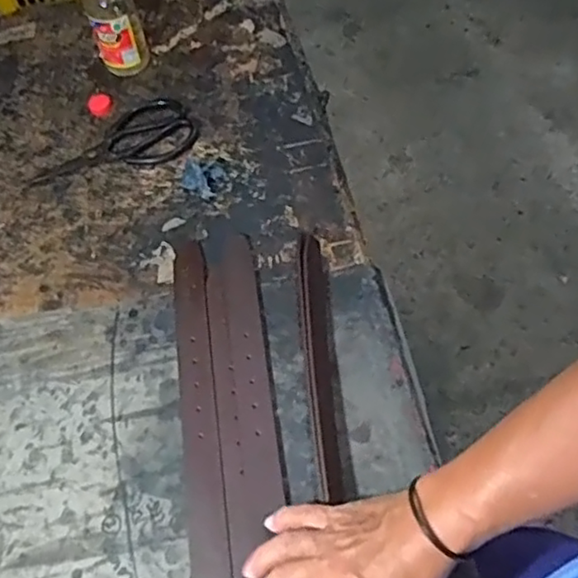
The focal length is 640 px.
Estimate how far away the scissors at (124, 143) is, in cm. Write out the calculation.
Opposite edges: (27, 188), (186, 109)
Actual size across the view ≈ 22.9 cm
Size in the image = sqrt((186 - 27)^2 + (188 - 109)^2) = 178 px
Distance from the camera = focal length * actual size / size in the image = 640 * 22.9 / 178 = 82.3 cm
